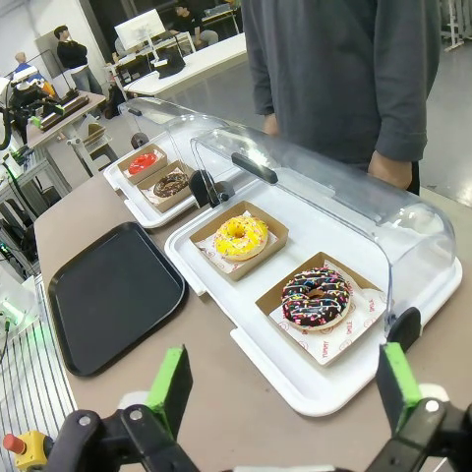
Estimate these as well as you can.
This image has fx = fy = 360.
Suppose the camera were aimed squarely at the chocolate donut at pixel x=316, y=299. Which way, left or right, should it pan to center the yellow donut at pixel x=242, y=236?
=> left
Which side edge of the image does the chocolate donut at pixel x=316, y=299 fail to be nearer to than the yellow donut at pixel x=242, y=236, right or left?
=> left
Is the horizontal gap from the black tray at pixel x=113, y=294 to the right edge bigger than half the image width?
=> yes
